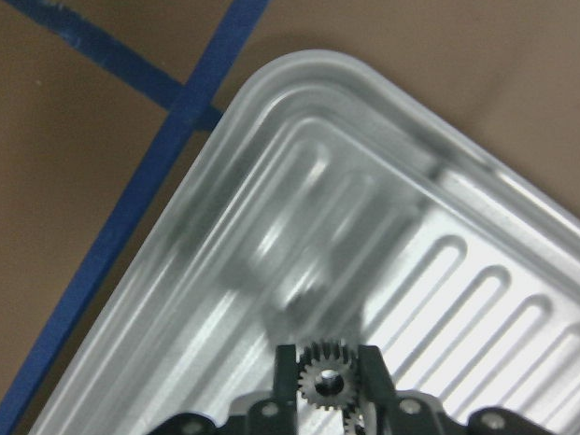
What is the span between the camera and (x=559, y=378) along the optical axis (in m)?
0.164

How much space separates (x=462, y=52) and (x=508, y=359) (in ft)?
0.373

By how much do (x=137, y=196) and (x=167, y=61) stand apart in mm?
47

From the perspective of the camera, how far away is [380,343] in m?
0.162

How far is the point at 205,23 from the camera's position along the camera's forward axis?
0.139 meters

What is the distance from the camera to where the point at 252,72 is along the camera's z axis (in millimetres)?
142

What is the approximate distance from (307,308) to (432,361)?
0.052 metres

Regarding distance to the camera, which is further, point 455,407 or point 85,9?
point 455,407

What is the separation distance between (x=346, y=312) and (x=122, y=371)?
89 mm

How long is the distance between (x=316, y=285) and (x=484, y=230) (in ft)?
0.205

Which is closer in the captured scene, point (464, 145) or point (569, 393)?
point (464, 145)

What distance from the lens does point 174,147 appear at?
0.488 feet

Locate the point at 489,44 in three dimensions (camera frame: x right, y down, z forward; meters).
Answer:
(0.065, -0.056, 0.138)

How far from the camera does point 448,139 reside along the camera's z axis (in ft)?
0.463

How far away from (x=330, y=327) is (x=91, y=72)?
0.122 m

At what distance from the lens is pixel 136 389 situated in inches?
6.67

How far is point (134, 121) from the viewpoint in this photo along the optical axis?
14.7 cm

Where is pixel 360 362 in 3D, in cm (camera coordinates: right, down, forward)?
(2.4, 4.9, 14.6)

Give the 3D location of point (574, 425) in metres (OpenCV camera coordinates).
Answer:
(0.113, 0.083, 0.169)

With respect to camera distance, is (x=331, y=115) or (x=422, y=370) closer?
(x=331, y=115)

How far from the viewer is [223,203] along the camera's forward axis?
0.151m
